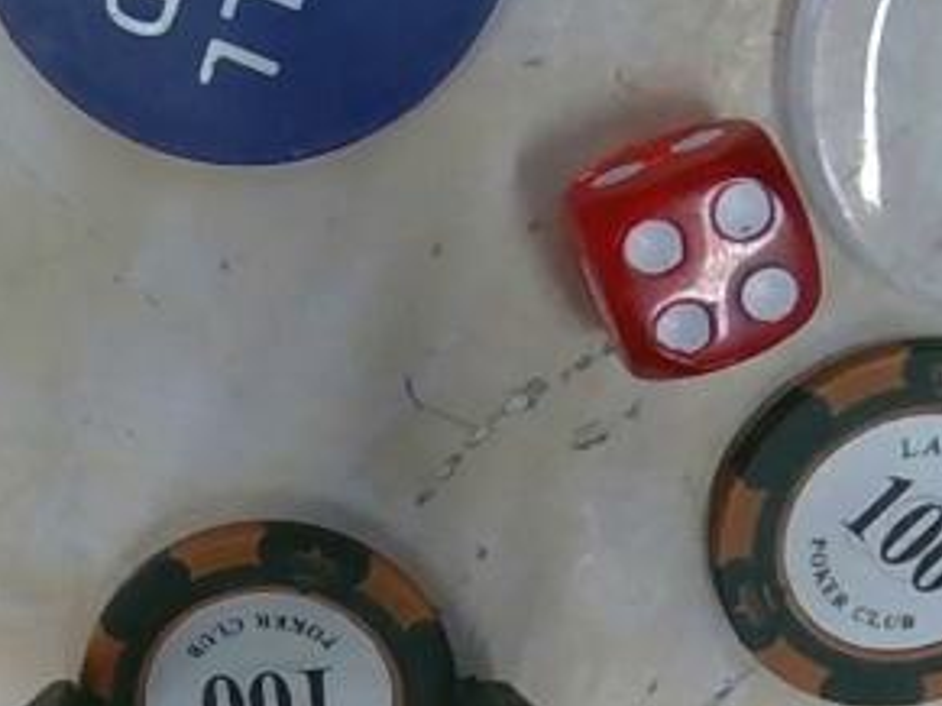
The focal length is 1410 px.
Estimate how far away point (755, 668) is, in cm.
15.0
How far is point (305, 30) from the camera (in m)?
0.121
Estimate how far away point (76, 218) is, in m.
0.131
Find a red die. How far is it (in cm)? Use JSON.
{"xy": [687, 212], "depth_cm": 11.4}
